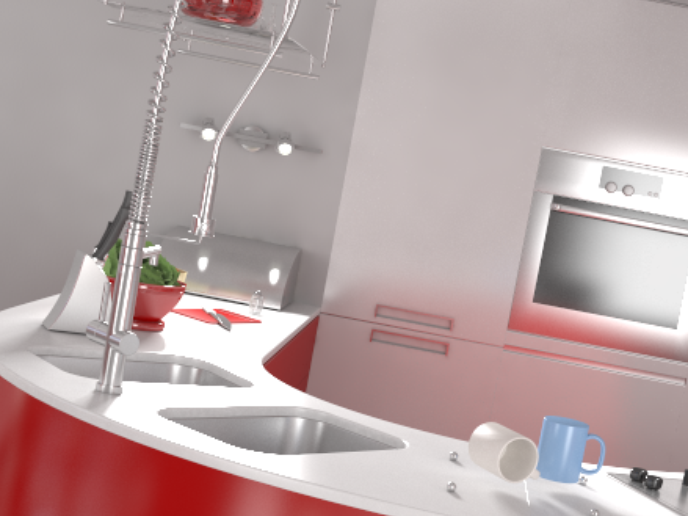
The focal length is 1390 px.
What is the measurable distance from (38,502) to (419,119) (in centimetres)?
228

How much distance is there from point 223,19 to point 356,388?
1.48 metres

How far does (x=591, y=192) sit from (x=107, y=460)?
2.42 meters

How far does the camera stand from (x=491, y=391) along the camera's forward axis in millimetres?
4450

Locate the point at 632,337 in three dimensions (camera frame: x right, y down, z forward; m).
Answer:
(0.93, 0.26, 4.40)

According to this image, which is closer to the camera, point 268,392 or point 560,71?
point 268,392

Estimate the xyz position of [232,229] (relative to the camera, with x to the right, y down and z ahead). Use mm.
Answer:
(-352, -89, 4497)

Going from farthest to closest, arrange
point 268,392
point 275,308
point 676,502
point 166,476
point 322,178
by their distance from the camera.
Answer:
point 322,178 → point 275,308 → point 268,392 → point 676,502 → point 166,476

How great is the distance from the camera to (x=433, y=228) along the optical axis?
14.5 ft

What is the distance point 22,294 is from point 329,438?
83.8 inches

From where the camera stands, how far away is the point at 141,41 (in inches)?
177

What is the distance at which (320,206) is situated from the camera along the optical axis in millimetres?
4465

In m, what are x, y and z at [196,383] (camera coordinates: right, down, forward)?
(-0.32, 0.28, 3.08)

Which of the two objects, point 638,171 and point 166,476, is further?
point 638,171

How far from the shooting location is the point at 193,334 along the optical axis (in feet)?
11.2

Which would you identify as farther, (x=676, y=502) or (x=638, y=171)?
(x=638, y=171)

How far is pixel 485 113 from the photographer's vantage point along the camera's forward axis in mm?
4399

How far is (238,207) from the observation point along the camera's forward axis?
4489mm

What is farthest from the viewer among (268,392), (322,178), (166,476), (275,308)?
(322,178)

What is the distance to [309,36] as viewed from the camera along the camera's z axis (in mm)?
4437

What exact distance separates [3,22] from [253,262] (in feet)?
3.69

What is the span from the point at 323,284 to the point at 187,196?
515 mm

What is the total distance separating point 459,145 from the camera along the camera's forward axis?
441 cm
